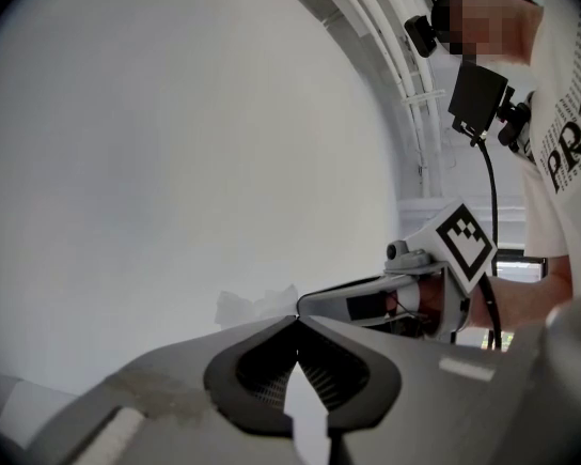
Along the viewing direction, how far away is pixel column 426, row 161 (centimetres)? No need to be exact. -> 163 centimetres.
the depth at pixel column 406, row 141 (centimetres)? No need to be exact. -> 183 centimetres.
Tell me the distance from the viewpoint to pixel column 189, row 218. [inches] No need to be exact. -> 11 inches.
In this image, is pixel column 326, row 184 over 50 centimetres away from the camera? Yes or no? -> Yes.
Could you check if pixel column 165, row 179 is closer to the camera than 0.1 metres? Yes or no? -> No.
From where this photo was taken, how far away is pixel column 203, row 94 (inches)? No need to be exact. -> 11 inches.
